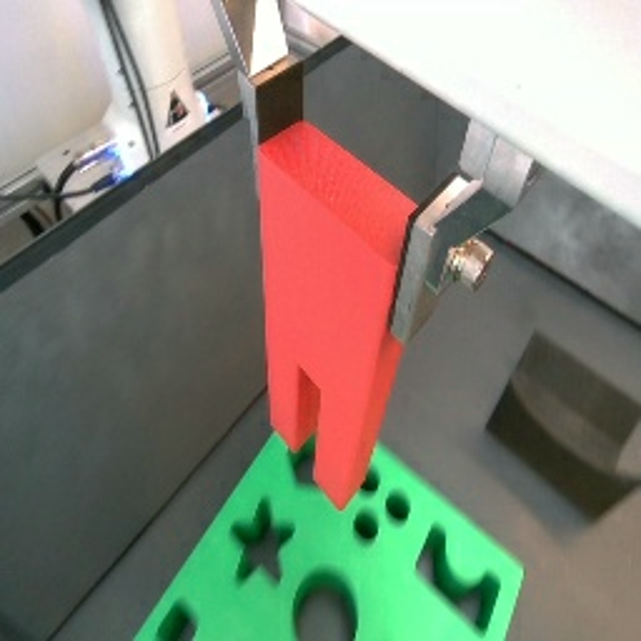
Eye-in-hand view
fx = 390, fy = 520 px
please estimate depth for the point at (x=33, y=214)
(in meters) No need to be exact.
I'd estimate 0.74 meters.
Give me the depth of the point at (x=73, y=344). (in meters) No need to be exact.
I'd say 0.36 meters.
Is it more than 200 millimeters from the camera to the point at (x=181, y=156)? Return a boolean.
True
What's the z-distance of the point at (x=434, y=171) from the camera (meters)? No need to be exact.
Looks like 0.62 meters.
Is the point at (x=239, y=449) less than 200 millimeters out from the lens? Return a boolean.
False
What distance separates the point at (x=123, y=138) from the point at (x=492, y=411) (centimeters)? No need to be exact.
About 56 centimeters apart.
